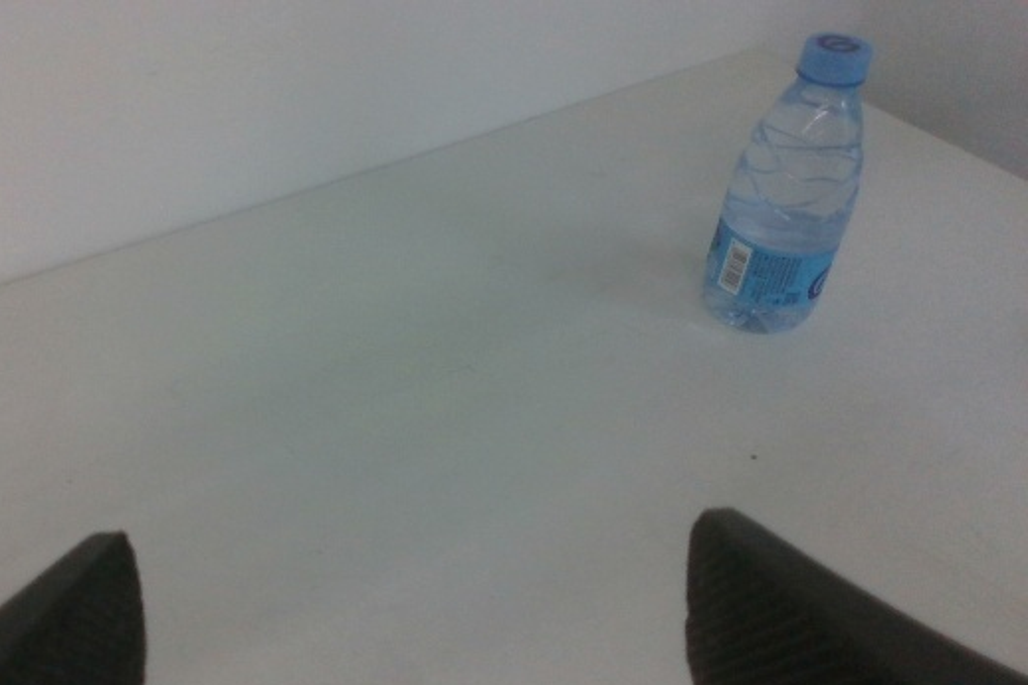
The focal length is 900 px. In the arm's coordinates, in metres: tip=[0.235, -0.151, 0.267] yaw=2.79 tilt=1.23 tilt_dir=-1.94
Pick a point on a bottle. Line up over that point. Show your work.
Bottle: at (787, 189)
Where the gripper would land: below the image
Error right in the image: about 0.205 m
Error up in the image: about 0.337 m
Image right, in the arm's axes = (cos(yaw), sin(yaw)) = (cos(2.79), sin(2.79)) = (-0.939, 0.344)
Image up, in the arm's axes = (-sin(yaw), cos(yaw)) = (-0.344, -0.939)
Move = error right * image right + error up * image up = 0.205 * (-0.939, 0.344) + 0.337 * (-0.344, -0.939) = (-0.308, -0.246) m
New position = tip + move = (0.235, -0.151) + (-0.308, -0.246) = (-0.073, -0.397) m
Length of the move = sqrt((-0.308)^2 + (-0.246)^2) = 0.394 m
Lined up before moving (within 0.02 m)? 0.394 >= 0.02, so no
